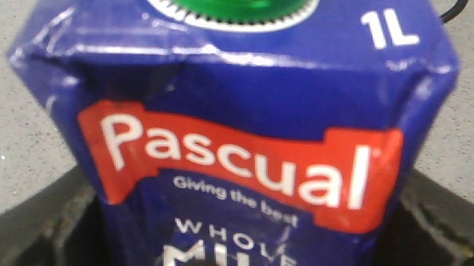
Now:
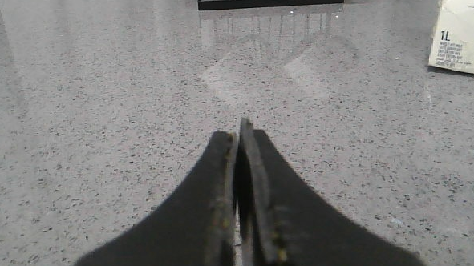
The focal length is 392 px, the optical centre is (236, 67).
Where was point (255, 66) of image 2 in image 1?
out of view
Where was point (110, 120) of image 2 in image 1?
out of view
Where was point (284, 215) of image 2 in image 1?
on the gripper
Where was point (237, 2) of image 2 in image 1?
hidden
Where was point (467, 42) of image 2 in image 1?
out of view
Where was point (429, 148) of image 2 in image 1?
out of view
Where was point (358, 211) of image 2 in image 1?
out of view
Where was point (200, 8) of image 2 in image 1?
hidden
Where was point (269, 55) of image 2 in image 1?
out of view
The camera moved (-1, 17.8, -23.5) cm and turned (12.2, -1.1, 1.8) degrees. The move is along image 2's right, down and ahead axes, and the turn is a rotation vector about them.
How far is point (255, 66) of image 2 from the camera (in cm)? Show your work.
Match in image 1: out of view, so can't triangulate
Depth ≈ 39.5 cm
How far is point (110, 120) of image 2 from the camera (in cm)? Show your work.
Match in image 1: out of view, so can't triangulate
Depth ≈ 30.7 cm
